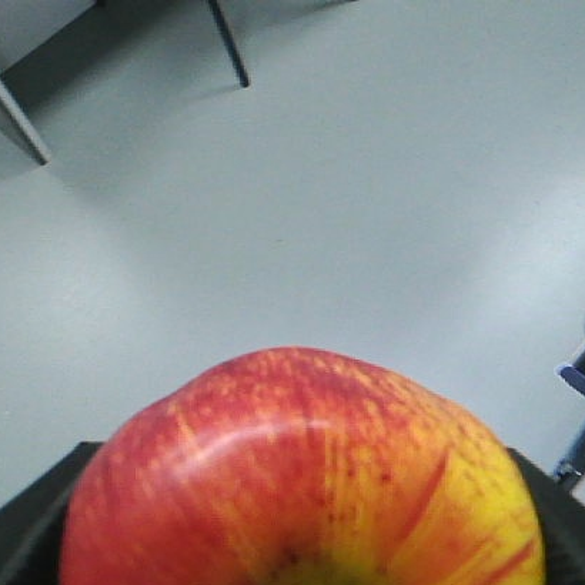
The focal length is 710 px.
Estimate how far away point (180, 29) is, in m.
1.704
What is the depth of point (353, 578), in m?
0.087
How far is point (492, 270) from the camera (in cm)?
129.7
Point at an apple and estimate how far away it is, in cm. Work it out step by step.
Pixel: (304, 520)
Edges: (67, 516), (535, 516)
Span in pixels = 535 - 67 = 468 px
Real span ≈ 6.0 cm
Depth = focal length * real span / span in pixels = 710 * 6.0 / 468 = 9.1 cm
